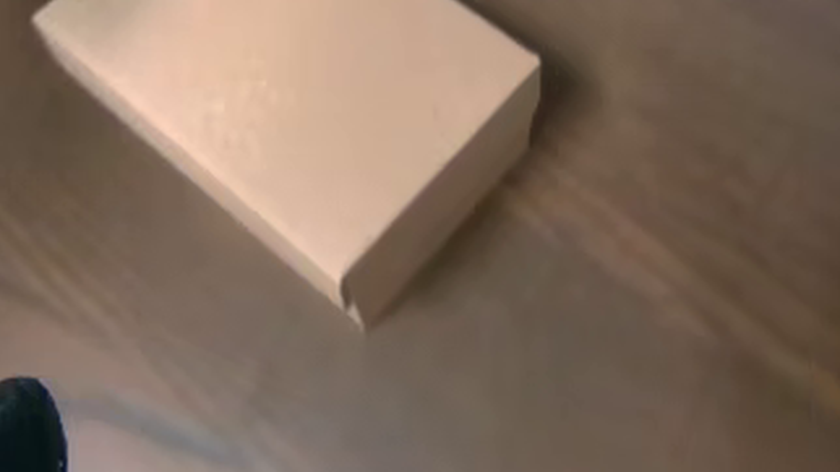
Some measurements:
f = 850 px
gap fingertips the box at column 322, row 87	11.6 inches
